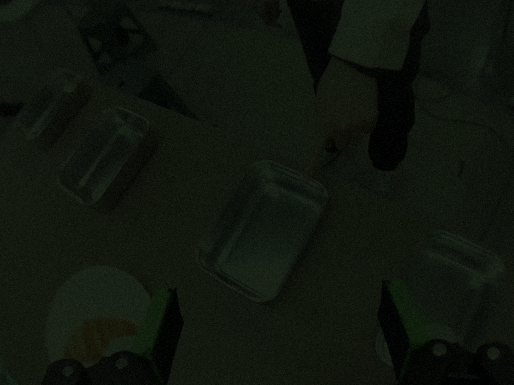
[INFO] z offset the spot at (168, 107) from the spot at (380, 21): 117.5 cm.
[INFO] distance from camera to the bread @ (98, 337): 47.6 cm.
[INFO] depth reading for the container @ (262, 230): 54.4 cm.
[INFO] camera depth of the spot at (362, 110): 46.5 cm.
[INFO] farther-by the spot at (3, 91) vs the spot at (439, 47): 70.8 cm.
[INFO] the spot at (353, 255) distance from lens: 49.9 cm.
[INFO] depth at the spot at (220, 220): 51.1 cm.
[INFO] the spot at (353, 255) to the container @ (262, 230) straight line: 14.0 cm.
